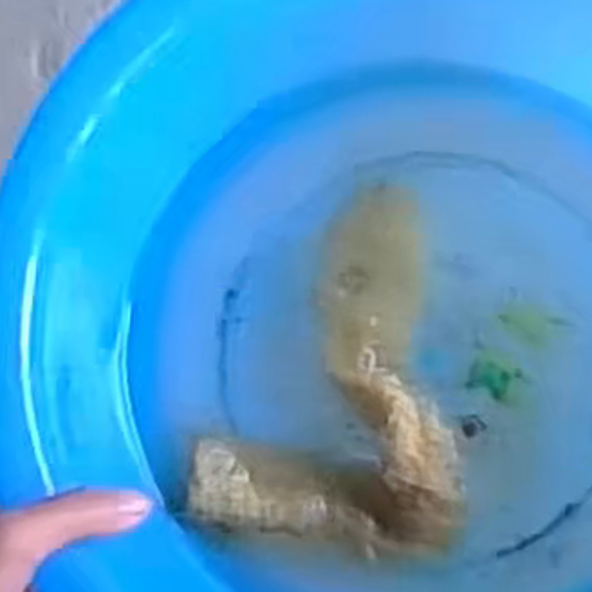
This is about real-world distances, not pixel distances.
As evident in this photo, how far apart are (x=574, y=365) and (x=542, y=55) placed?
14.8 cm

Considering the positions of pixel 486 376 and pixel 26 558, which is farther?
pixel 486 376

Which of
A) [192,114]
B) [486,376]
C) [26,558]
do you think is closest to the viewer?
[26,558]

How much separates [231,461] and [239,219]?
0.106 metres

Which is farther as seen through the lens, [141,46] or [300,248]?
[300,248]

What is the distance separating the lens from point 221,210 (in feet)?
1.812

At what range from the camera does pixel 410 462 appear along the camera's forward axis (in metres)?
0.540

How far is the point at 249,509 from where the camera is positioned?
54.2cm

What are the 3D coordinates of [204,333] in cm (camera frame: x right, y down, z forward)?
(-4.0, 1.7, 56.1)

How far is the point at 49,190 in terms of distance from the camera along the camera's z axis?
0.509 meters

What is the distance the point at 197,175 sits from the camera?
21.19 inches

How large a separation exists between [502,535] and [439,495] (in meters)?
0.049

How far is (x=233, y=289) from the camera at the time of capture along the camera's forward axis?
56.4 centimetres

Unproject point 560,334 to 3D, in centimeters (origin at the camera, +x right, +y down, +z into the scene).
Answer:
(12.3, 1.8, 57.2)

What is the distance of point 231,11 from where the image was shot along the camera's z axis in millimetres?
507

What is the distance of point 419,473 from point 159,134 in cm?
18.1

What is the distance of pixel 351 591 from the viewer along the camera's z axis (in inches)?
21.44

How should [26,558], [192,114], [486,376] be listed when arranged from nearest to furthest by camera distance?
[26,558] → [192,114] → [486,376]

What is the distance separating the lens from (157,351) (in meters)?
0.556

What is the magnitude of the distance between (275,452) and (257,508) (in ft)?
0.095

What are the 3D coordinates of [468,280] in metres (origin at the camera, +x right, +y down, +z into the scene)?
(0.080, -0.007, 0.577)

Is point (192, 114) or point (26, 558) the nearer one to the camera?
point (26, 558)

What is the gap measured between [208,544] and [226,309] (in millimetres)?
103
